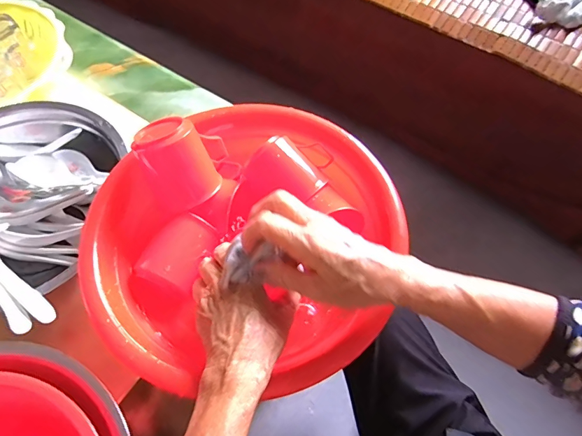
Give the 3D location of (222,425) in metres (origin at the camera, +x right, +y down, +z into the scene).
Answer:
(-0.044, 0.134, 0.259)

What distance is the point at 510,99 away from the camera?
778 millimetres

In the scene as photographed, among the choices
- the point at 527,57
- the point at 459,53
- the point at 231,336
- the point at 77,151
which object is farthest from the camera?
the point at 459,53

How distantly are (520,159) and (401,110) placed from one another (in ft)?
0.944

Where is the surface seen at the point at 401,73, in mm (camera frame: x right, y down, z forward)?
(249, -325, 900)

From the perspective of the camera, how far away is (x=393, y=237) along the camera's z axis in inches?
15.18

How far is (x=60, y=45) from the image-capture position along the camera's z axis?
1.827ft

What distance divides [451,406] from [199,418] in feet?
1.042

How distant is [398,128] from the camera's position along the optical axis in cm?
102.6

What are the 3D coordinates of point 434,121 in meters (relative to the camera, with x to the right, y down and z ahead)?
(0.339, -0.228, 0.945)

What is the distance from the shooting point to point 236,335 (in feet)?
0.976

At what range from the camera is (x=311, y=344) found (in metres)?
0.381

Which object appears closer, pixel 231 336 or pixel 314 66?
pixel 231 336

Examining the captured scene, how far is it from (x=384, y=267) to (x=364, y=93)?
795mm

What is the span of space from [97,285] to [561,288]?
1094 mm

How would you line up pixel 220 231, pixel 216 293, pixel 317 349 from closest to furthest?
pixel 216 293 < pixel 317 349 < pixel 220 231

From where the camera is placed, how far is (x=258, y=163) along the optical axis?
1.435 ft

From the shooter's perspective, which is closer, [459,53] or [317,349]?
[317,349]

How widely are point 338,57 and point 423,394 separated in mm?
769

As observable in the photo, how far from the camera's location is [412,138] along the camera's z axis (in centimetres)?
102.3

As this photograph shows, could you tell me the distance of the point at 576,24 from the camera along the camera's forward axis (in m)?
0.715

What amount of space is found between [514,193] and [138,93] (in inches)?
33.00

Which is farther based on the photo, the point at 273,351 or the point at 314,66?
the point at 314,66
